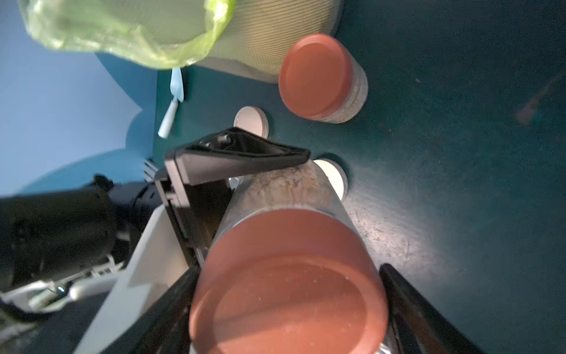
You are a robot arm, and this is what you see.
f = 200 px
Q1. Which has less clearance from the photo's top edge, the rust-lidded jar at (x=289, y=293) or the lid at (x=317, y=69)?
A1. the lid

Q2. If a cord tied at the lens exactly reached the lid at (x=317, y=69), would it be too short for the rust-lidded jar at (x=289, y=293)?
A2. no

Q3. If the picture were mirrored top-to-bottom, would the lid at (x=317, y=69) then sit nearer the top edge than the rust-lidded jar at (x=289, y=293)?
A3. no

